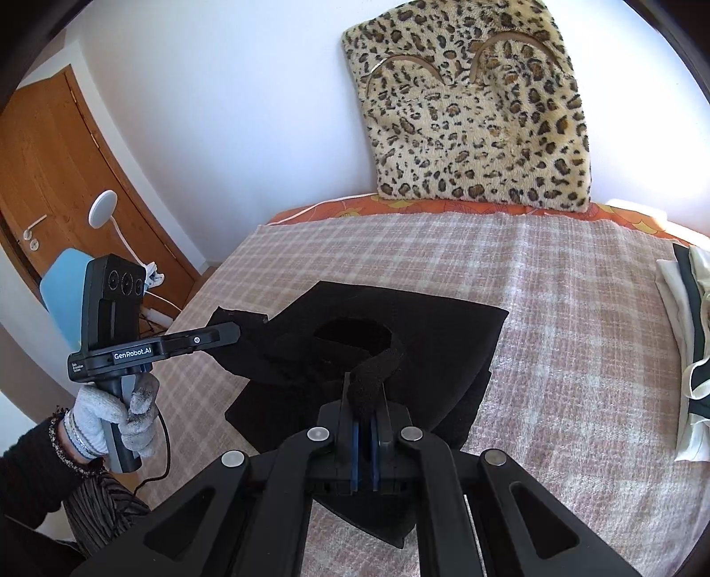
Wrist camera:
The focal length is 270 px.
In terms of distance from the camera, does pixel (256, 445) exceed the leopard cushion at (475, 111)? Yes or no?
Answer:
No
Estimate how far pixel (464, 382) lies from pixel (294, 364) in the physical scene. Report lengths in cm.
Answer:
Around 12.3 cm
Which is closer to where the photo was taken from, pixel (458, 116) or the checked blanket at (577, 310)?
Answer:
The checked blanket at (577, 310)
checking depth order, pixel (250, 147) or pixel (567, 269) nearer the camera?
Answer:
Pixel (567, 269)
